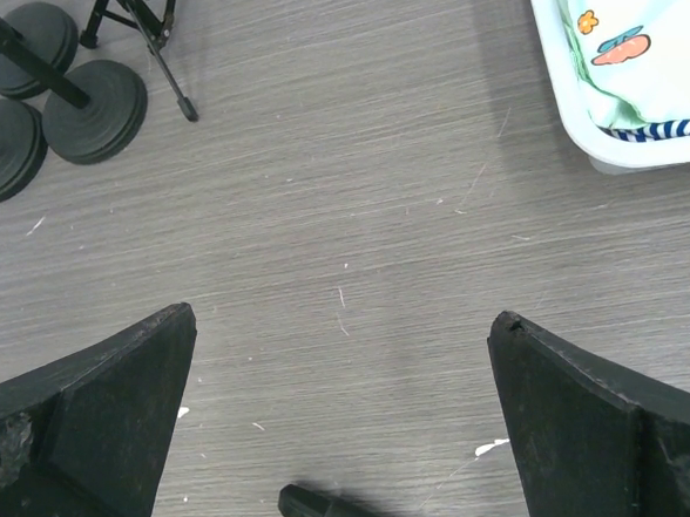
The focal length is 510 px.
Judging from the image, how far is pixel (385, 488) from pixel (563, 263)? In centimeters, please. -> Just about 20cm.
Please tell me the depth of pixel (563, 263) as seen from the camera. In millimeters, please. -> That's 354mm.
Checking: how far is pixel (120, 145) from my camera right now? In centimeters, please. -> I'd say 48cm.
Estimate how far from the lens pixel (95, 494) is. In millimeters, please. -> It's 93mm away.
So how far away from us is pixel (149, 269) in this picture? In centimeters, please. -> 44cm, roughly.
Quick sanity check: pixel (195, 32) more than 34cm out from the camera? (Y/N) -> Y
